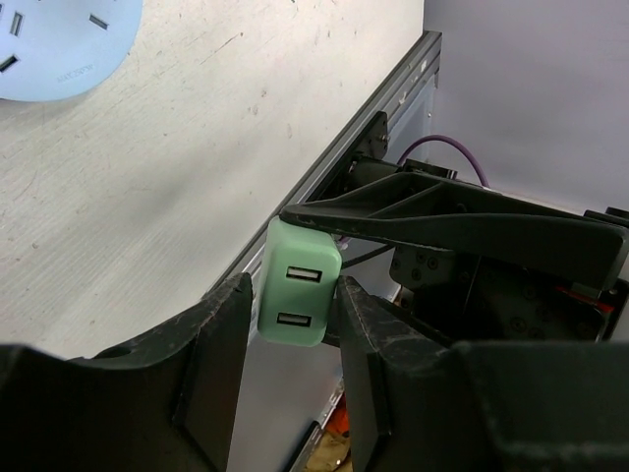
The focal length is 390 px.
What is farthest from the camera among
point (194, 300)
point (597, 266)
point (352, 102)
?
point (352, 102)

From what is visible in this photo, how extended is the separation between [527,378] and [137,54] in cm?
23.5

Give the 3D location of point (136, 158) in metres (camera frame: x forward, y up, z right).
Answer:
(0.228, 0.048, -0.101)

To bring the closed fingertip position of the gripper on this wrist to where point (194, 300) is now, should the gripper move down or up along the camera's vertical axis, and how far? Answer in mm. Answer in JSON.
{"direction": "down", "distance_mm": 33}

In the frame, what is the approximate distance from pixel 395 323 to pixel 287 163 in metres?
0.287

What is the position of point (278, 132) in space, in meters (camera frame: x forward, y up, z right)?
(0.335, 0.093, -0.025)

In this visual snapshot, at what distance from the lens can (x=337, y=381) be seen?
0.801 metres

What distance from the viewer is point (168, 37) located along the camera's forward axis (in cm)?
21.8

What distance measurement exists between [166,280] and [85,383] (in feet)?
0.821

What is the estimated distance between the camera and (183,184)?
0.265 m

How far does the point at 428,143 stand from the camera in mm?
726

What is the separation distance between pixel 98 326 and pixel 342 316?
0.646 ft

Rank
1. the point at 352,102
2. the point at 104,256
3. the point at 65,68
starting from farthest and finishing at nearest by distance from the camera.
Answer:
the point at 352,102, the point at 104,256, the point at 65,68

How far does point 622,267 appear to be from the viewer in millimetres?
141

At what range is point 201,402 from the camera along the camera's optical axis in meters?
0.081

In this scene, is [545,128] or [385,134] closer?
[385,134]

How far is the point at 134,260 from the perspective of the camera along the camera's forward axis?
0.251 m

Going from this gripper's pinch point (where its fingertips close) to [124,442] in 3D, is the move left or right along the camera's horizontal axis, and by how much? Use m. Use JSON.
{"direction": "left", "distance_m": 0.021}

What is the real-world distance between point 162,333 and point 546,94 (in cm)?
65.2

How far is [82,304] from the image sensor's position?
0.230 meters

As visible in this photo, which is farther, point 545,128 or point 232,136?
point 545,128

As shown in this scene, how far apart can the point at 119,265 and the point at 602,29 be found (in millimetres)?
600

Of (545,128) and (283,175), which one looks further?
(545,128)

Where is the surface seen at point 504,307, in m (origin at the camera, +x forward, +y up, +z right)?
(0.166, -0.029, 0.086)

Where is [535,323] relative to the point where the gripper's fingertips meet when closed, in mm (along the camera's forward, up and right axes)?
(7, -17, 99)

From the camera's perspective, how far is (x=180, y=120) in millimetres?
245

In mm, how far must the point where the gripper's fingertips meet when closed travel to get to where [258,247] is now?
225
